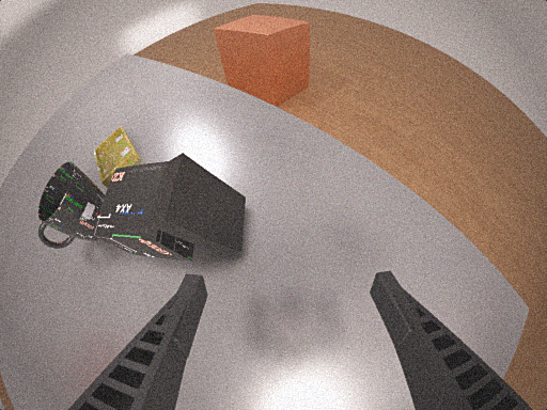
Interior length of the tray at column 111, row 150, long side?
11.0 centimeters
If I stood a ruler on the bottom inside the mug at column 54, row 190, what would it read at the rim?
9.1 centimeters
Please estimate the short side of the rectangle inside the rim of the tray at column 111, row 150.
6.9 centimeters
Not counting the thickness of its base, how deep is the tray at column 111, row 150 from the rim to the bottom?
1.4 centimeters
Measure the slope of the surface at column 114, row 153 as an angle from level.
0 deg
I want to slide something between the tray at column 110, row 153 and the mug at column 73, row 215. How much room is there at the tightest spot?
1.6 centimeters
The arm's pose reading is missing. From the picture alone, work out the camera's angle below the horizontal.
63 deg
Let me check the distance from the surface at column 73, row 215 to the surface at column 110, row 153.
18.7 centimeters
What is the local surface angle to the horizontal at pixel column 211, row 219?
64 deg
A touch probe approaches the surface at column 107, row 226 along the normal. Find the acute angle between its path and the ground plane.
90 deg
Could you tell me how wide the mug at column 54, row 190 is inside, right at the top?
8.7 centimeters
